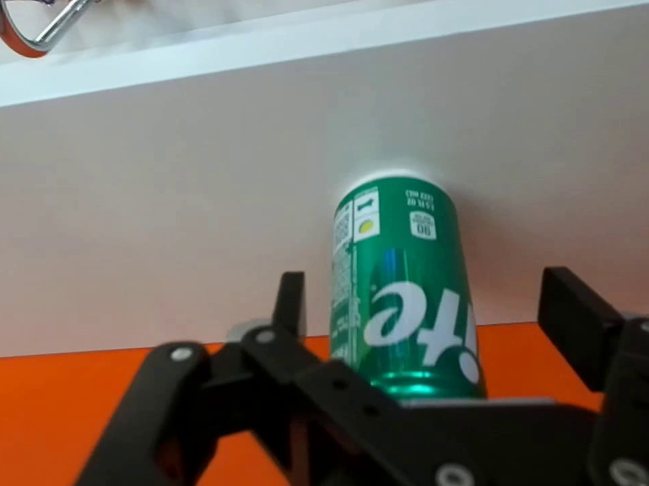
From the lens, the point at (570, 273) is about 15.0 centimeters away.
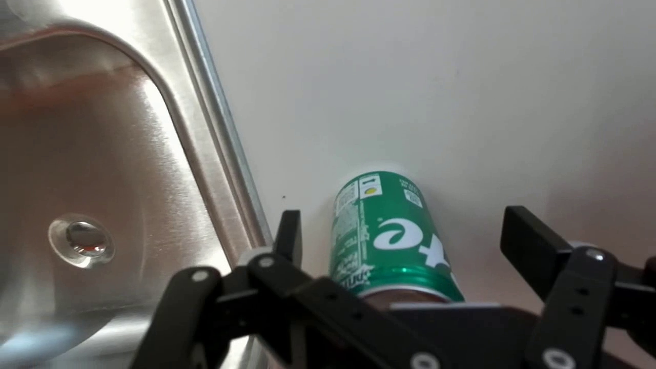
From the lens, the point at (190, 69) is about 20.5 centimeters away.
